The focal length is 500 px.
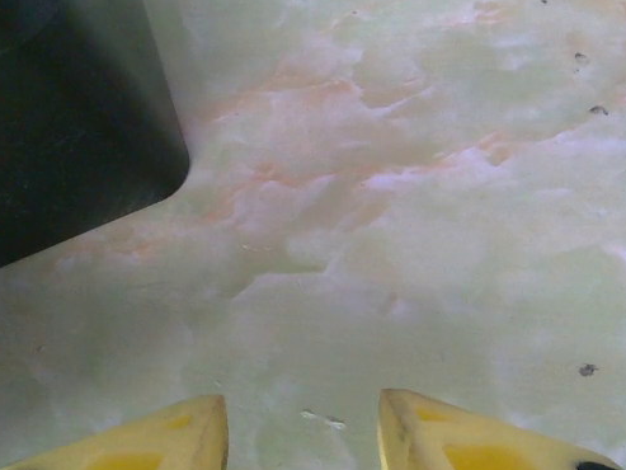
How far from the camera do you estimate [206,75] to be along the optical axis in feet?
0.538

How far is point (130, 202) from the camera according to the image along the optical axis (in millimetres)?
144

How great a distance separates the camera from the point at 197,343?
133 millimetres

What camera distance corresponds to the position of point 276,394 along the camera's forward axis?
0.126 meters

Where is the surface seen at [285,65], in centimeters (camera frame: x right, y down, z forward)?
(-0.9, -5.6, 16.1)

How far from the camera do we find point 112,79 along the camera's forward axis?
0.105 metres

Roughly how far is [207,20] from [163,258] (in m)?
0.088

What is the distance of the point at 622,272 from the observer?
125 mm

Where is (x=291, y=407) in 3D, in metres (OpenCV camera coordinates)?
(-0.006, 0.043, 0.125)

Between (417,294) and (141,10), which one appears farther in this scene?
(141,10)

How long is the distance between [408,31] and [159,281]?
11.0 cm

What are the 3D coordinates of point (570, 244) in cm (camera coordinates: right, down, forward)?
(6.6, 0.2, 12.9)

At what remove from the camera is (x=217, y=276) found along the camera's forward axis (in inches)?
5.48

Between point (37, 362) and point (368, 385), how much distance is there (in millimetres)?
93

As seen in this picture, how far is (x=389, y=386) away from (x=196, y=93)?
0.109 meters

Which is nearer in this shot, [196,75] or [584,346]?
[584,346]

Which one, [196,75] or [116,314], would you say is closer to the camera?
[116,314]

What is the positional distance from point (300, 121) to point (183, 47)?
0.177 feet

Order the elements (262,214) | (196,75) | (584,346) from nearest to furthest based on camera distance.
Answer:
(584,346), (262,214), (196,75)

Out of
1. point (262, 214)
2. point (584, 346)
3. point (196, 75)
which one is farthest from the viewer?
point (196, 75)

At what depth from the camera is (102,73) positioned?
0.333 ft

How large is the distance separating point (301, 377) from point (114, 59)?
0.288ft

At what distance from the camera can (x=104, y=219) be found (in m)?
0.147
